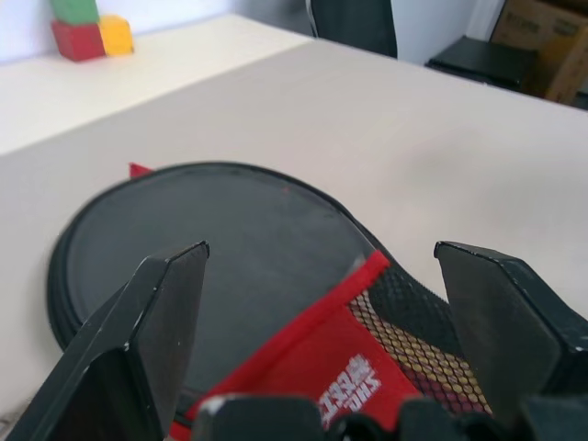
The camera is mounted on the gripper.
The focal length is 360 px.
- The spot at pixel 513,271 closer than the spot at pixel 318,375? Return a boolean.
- true
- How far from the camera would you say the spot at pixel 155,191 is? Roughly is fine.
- I'd estimate 26cm.
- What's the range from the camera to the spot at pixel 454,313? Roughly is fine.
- That's 10cm.
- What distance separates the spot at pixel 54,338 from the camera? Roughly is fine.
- It's about 19cm away.
